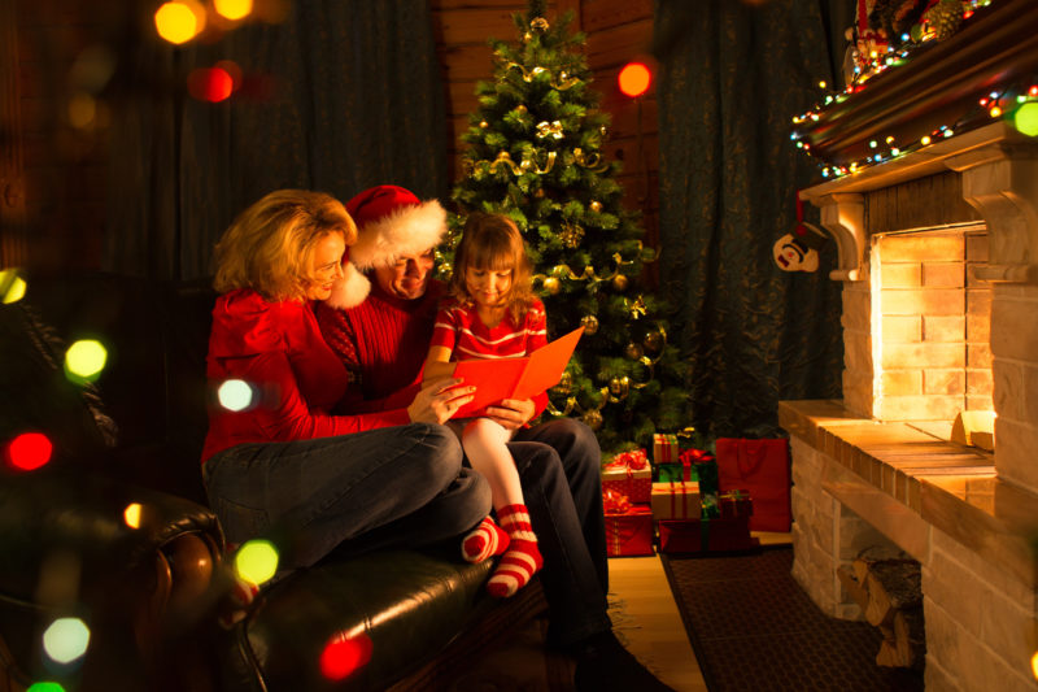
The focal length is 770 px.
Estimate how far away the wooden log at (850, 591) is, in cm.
199.1
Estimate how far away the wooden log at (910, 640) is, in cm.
175.6
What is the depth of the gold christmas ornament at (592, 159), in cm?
288.1
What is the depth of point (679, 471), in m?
2.789
